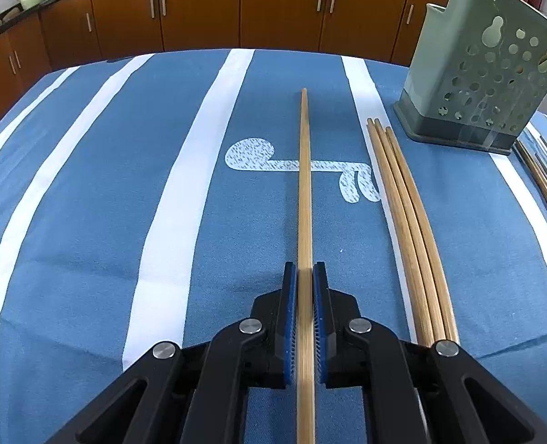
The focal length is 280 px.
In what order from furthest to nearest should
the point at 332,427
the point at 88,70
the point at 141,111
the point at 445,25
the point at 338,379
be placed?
the point at 88,70 → the point at 141,111 → the point at 445,25 → the point at 332,427 → the point at 338,379

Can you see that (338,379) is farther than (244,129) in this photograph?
No

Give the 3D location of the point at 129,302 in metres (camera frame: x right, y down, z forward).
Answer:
(-0.071, 0.040, 0.122)

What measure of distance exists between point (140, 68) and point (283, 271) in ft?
0.933

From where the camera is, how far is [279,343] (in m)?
0.072

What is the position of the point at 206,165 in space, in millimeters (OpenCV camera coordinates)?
(-44, -36, 176)

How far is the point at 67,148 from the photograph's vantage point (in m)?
0.187

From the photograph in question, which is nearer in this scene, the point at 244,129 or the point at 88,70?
the point at 244,129

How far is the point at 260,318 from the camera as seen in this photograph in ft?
0.289

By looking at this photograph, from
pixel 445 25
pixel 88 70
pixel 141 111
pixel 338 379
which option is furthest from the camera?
pixel 88 70

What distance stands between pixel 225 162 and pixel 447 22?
0.181 meters

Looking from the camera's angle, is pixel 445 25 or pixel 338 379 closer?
pixel 338 379

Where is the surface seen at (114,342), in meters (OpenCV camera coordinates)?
(-0.077, 0.058, 0.109)

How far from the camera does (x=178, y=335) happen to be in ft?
0.377

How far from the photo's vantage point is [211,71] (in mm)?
255

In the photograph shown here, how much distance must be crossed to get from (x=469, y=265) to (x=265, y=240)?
12.0 cm

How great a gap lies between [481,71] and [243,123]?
0.614 feet

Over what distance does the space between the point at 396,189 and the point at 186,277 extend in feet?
0.433

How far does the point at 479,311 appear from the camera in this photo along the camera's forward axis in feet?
0.389

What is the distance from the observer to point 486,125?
181mm

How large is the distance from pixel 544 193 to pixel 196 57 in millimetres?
397

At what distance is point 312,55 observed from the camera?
284mm

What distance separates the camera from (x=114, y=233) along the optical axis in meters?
0.144
